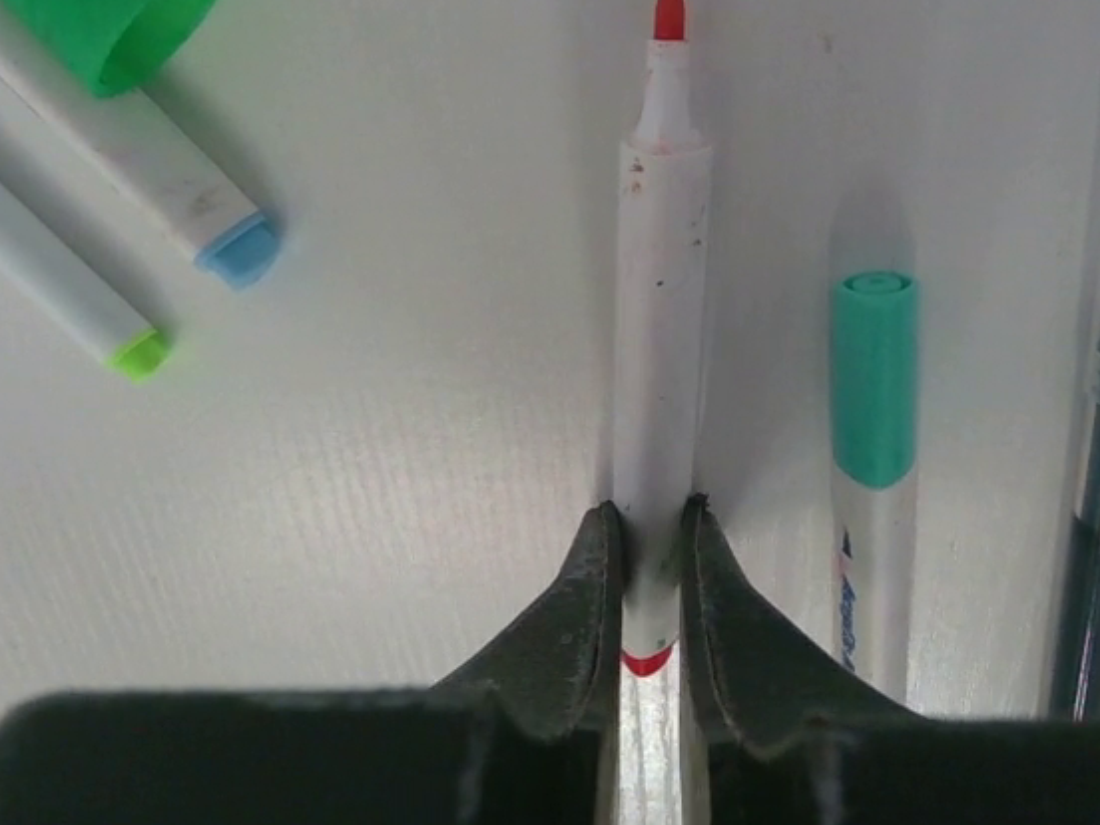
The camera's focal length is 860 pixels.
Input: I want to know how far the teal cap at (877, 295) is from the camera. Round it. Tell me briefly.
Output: Looks like 5 inches.
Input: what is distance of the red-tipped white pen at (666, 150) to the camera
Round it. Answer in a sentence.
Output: Its depth is about 4 inches.
